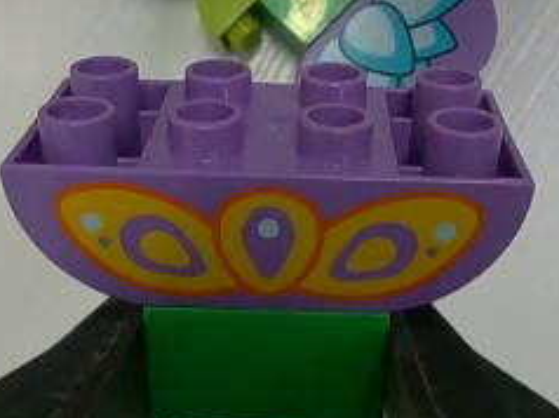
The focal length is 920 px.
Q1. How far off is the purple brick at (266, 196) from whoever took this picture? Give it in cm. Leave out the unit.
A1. 10.8

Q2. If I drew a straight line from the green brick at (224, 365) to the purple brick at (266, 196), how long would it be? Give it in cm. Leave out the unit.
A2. 2.8

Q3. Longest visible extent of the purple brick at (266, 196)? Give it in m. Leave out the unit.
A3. 0.062

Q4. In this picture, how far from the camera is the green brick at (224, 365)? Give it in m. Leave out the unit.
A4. 0.122

